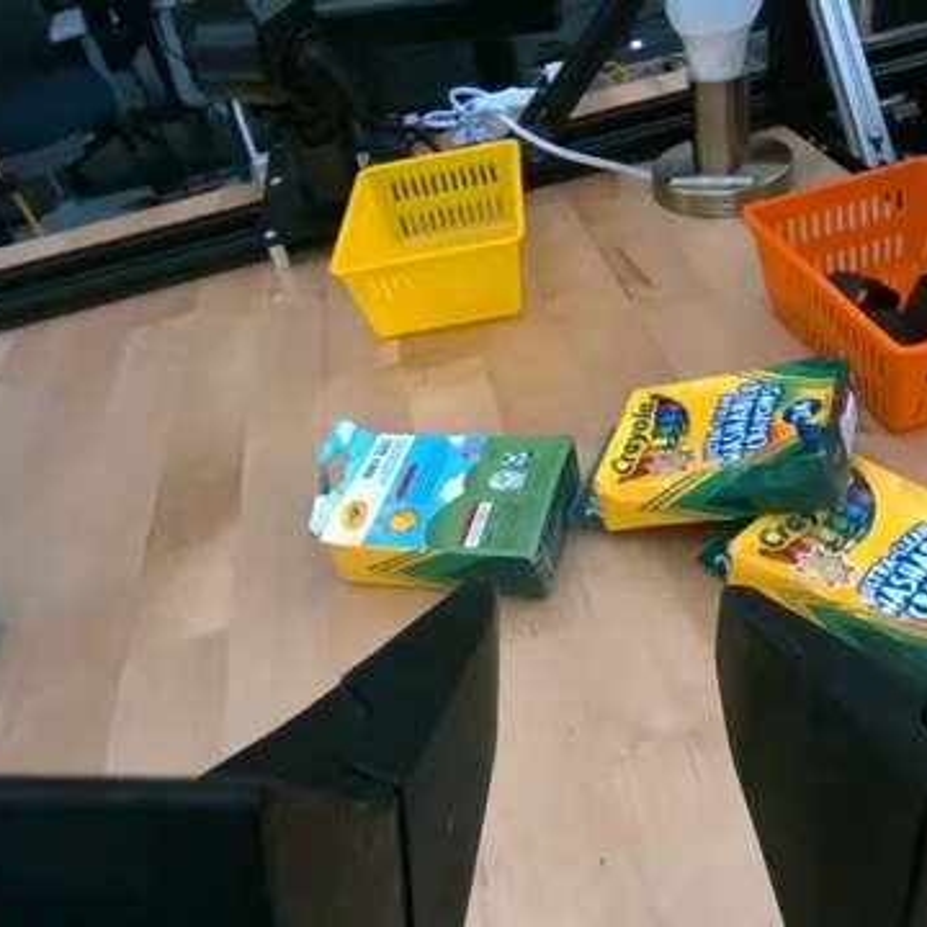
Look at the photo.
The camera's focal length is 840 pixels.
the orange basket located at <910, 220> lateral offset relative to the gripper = 8.0 in to the right
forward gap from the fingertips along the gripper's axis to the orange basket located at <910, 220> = 15.2 in
